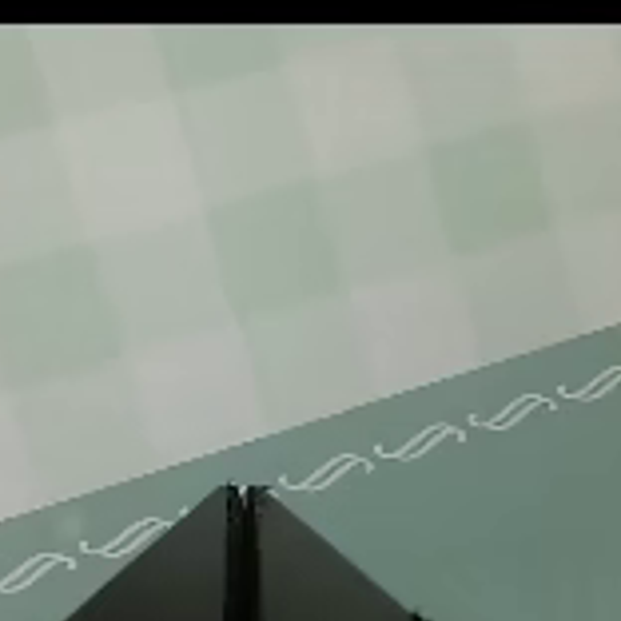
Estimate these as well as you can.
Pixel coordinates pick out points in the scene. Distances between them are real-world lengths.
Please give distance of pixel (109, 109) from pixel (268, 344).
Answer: 3.6 inches
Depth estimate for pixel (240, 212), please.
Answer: 12.4 inches
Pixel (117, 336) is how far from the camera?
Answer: 12.0 inches
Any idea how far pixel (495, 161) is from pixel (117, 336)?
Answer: 5.5 inches
